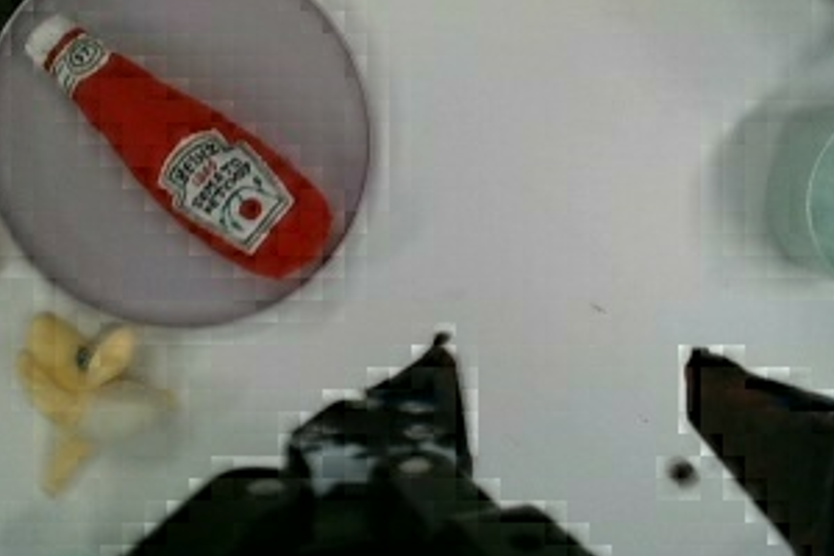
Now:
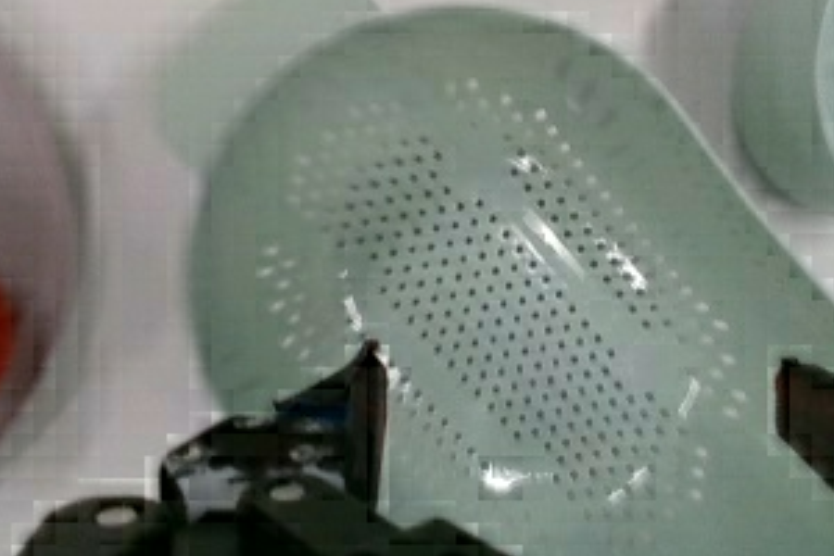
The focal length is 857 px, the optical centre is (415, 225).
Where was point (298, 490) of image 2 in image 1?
on the gripper
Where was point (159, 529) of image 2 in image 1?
on the gripper
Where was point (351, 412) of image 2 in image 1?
on the gripper
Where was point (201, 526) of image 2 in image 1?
on the gripper
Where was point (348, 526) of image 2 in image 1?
on the gripper
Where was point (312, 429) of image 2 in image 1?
on the gripper
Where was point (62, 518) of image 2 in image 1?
on the gripper
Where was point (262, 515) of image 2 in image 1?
on the gripper
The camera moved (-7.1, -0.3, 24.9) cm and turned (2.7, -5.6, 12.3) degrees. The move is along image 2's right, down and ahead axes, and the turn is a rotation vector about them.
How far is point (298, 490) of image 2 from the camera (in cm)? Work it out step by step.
Same point in image 1: it moves with the camera, so can't triangulate
Estimated depth ≈ 10.1 cm
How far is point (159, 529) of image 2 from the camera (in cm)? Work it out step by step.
Same point in image 1: it moves with the camera, so can't triangulate
Estimated depth ≈ 9.3 cm
